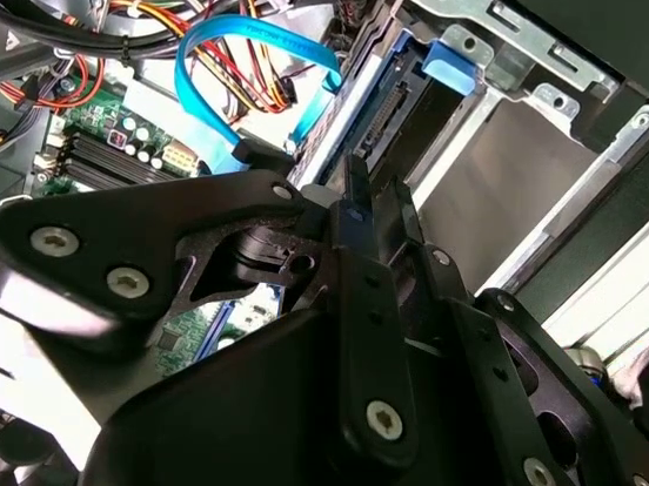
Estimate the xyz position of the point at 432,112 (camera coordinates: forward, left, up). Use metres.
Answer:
(0.155, -0.036, 0.044)

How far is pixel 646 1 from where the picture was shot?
116mm

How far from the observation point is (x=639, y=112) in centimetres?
13.7

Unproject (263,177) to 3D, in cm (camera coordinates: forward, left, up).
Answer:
(11.3, 1.5, 1.6)

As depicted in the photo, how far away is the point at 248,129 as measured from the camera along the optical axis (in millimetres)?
308

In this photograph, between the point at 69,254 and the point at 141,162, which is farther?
the point at 141,162

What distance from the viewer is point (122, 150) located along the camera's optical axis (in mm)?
308

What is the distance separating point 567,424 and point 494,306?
31 millimetres

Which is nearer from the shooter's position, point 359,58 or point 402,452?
point 402,452

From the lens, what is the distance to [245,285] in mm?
109

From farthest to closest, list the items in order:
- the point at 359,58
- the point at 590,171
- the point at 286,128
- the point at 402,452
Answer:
the point at 286,128
the point at 359,58
the point at 590,171
the point at 402,452

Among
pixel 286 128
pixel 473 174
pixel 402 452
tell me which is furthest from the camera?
pixel 286 128

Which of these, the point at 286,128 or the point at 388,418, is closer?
the point at 388,418

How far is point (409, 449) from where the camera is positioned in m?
0.063

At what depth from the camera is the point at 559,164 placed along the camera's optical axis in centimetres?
19.2

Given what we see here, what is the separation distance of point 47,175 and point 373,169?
0.261 m

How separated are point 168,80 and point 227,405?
27.5cm

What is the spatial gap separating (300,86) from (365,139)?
0.149 metres

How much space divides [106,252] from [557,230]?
0.144 meters

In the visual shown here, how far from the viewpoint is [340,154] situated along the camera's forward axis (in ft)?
0.555

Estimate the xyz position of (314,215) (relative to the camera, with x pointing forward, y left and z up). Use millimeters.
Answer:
(118, 2, 7)

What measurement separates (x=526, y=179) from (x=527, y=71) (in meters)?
0.079

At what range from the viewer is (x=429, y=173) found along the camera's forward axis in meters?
0.165
